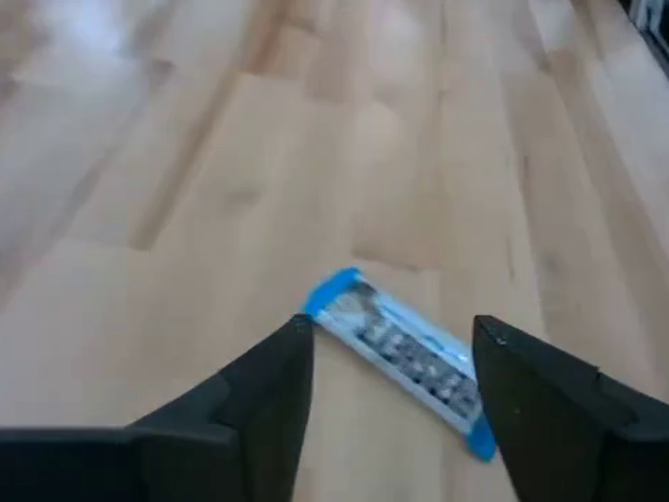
**Question:** The spot at (x=560, y=163) or the spot at (x=131, y=322), which one's closer?
[a] the spot at (x=131, y=322)
[b] the spot at (x=560, y=163)
**Answer:** a

**Question:** The spot at (x=659, y=71) to the spot at (x=131, y=322), how far?
[a] 25.6 centimetres
[b] 42.3 centimetres
**Answer:** b

**Question:** In this picture, how far from the camera is the spot at (x=659, y=71)?
[a] 35.3 centimetres
[b] 4.4 centimetres
[c] 17.6 centimetres
[d] 8.8 centimetres
**Answer:** a

**Question:** Calculate the distance from the spot at (x=531, y=410) to the spot at (x=265, y=227).
[a] 16.1 centimetres
[b] 8.5 centimetres
[c] 4.5 centimetres
**Answer:** a

